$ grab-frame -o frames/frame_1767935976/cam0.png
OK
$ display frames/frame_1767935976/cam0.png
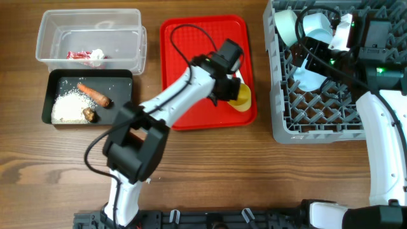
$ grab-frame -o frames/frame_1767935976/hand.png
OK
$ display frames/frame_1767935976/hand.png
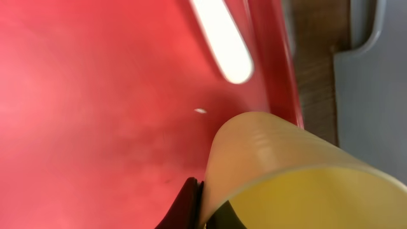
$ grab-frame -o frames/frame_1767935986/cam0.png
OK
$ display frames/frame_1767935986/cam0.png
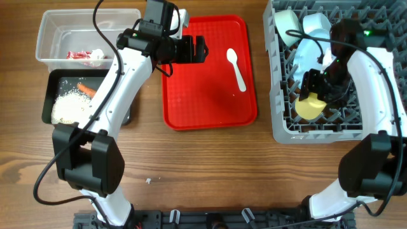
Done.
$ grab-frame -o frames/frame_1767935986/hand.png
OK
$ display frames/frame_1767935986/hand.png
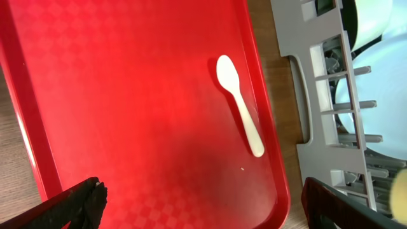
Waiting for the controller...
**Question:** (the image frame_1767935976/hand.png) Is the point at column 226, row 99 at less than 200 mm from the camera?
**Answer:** yep

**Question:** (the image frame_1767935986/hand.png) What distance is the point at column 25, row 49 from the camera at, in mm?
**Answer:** 210 mm

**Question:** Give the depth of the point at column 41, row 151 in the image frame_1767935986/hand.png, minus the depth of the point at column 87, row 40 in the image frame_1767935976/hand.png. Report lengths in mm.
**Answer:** 91 mm

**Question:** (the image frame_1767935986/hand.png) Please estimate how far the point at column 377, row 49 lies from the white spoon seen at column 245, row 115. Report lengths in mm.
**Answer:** 237 mm

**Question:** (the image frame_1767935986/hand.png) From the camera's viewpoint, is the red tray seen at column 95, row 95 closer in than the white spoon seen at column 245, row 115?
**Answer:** yep

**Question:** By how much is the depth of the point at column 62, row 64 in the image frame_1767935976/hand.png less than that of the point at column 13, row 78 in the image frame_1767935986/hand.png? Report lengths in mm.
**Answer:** 81 mm

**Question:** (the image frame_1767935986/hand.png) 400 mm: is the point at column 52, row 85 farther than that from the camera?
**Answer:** nope

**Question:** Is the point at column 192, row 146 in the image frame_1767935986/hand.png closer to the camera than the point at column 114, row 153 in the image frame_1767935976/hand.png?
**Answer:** nope

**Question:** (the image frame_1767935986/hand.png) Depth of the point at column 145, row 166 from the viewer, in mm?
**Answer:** 253 mm

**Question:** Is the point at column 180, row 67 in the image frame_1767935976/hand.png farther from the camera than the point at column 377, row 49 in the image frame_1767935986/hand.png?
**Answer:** nope

